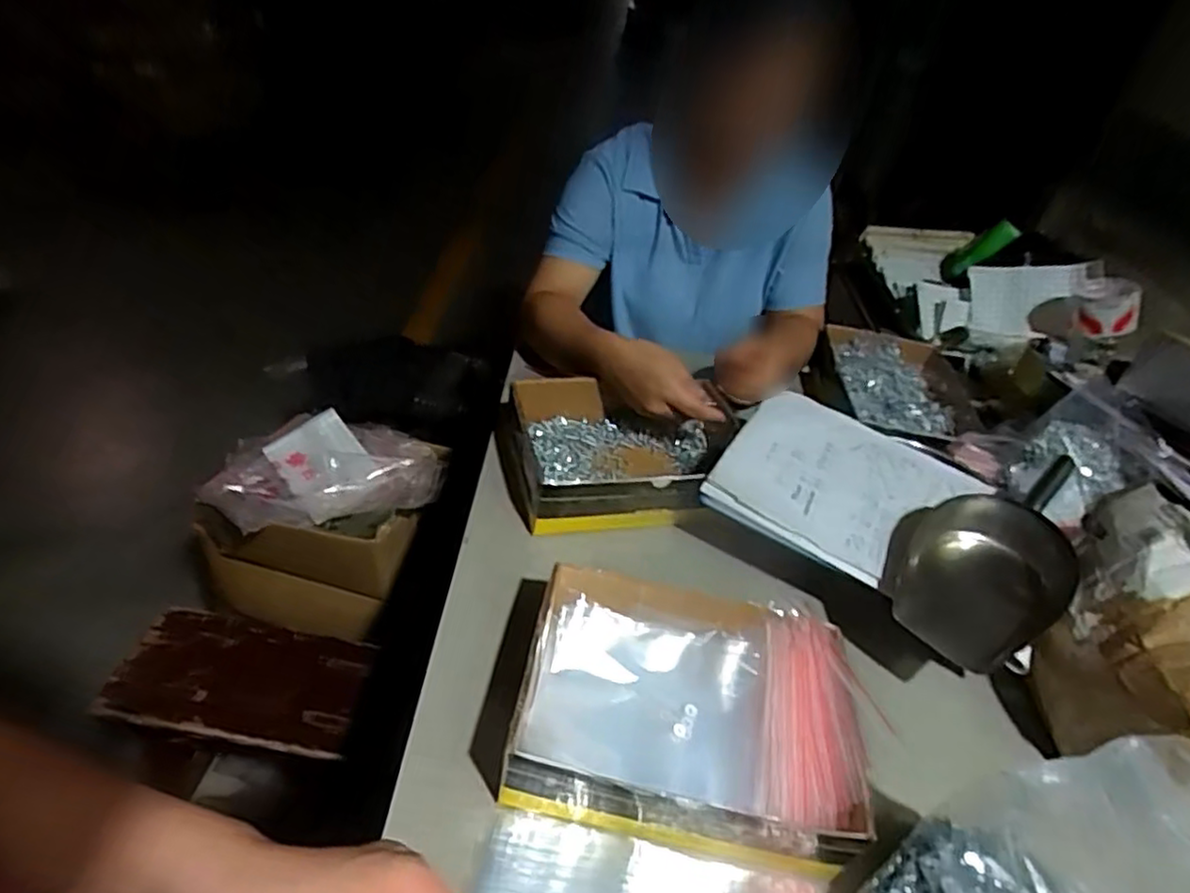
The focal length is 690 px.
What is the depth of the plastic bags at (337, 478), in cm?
106.3
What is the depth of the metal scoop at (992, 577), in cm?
64.7
